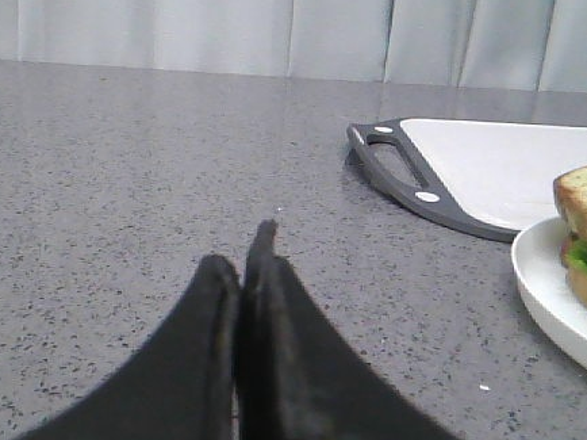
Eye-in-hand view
Prompt: Tell me the distance from the viewpoint to point (261, 64).
Response: From where the picture was taken, point (261, 64) is about 762 millimeters away.

Prompt: i need the depth for point (302, 48)
Response: The camera is separated from point (302, 48) by 757 millimeters.

Prompt: Let me know whether point (332, 351) is farther from the camera than 40 millimeters. Return a boolean.
Response: true

Prompt: Point (505, 90) — depth?
Response: Along the camera's viewing axis, point (505, 90) is 787 millimeters out.

Prompt: Guess how far point (34, 152) is from the lens.
Response: The distance from the camera to point (34, 152) is 475 millimeters.

Prompt: quick q: point (534, 320) farther from cam than point (386, 15)? Return a boolean.
Response: false

